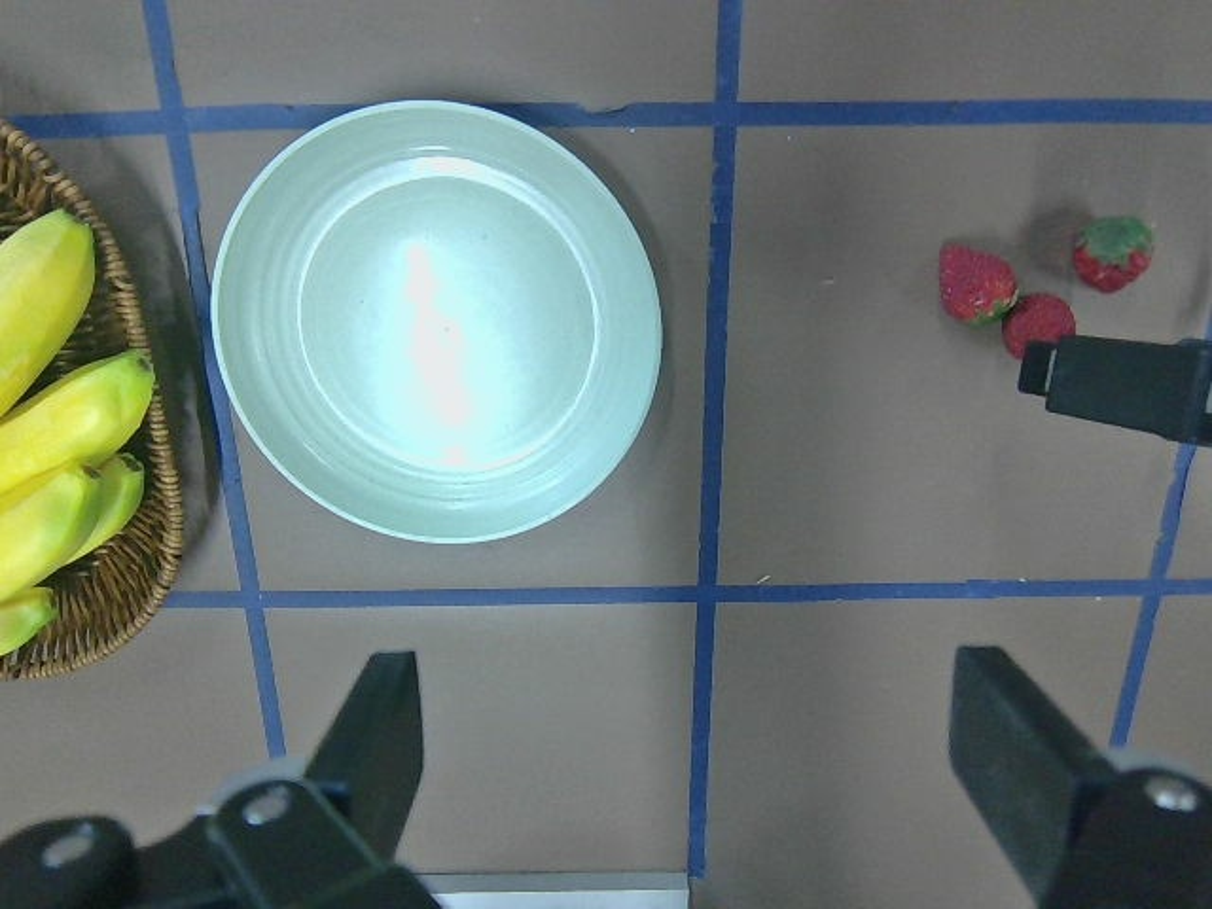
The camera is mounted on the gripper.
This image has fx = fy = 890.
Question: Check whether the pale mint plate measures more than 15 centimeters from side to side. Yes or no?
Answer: Yes

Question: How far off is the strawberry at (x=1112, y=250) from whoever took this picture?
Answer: The depth is 38.1 centimeters.

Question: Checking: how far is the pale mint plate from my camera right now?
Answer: 40.6 centimeters, roughly.

